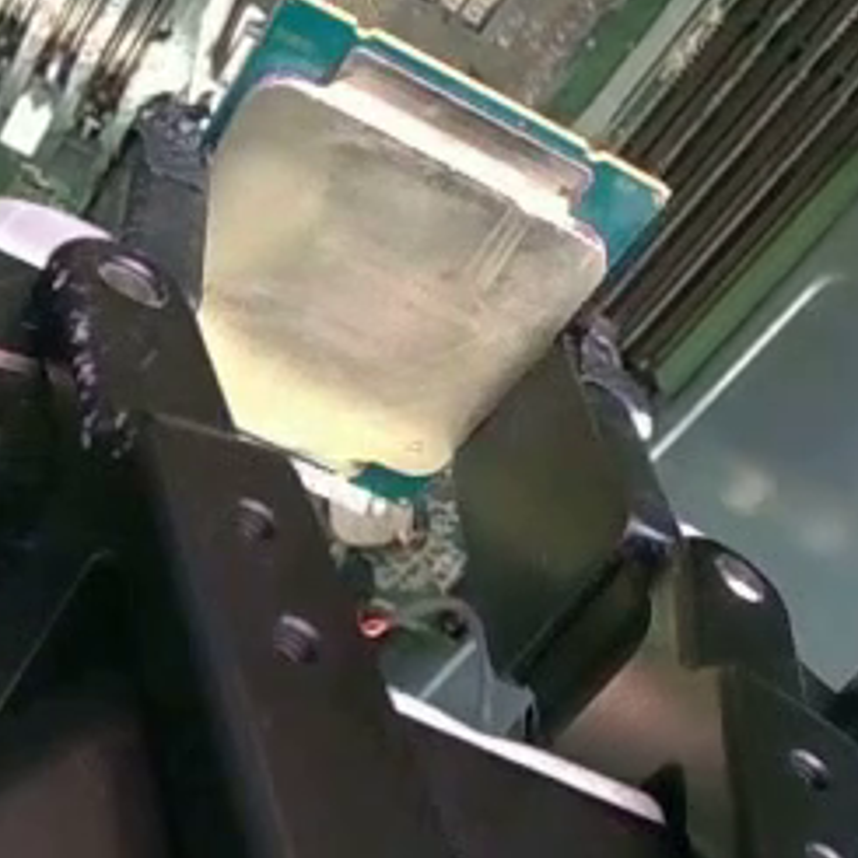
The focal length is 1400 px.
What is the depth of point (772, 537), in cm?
25.5
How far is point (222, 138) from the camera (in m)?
0.136
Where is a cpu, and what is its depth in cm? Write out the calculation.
Location: (397, 267)
Opposite edges: (207, 170), (541, 354)
Size in pixels = sqrt((541 - 207)**2 + (354 - 170)**2) = 381 px
Real size ~ 4.1 cm
Distance from the camera = focal length * real size / size in pixels = 1400 * 4.1 / 381 = 15.1 cm
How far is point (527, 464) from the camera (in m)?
0.145
